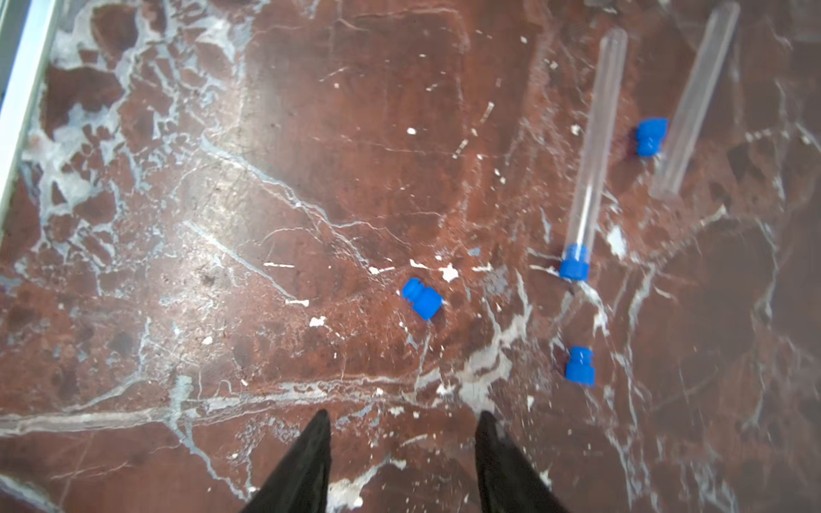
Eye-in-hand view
Q1. Estimate how much forward motion is left before the fingertips draw even with the capped tube near (x=595, y=146). (Unit: m) A rough figure will do. Number only.
A1. 0.15

Q2. Approach-axis distance from fingertips to the bare tube near (x=693, y=101), please. (Unit: m) A rough figure will do. Number only.
A2. 0.18

Q3. If you want to line up with the capped tube near (x=595, y=146), is it a left or a right move?
A3. right

Q4. sideways move needed to align with the seated stopper near (x=574, y=266) in m? A rough figure will do.
A4. 0.11 right

Q5. For alignment with the bare tube near (x=693, y=101), what lateral step should the arm take in m? A rough figure will do.
A5. 0.22 right

Q6. How much approach distance remains between the fingertips and the seated stopper near (x=574, y=266) in m? A rough figure will do. Number only.
A6. 0.10

